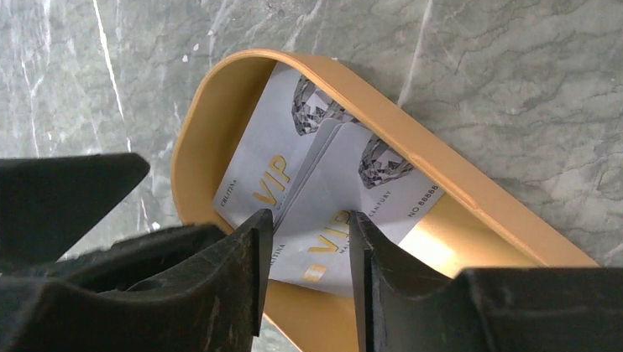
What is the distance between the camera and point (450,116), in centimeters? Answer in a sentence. Point (450,116) has a depth from the camera of 14.3 centimetres.
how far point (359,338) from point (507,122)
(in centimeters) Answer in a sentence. In the real scene, point (359,338) and point (507,122) are separated by 9.4 centimetres, point to point.
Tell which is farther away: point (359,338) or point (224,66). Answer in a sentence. Of point (359,338) and point (224,66), the more remote from the camera is point (224,66).
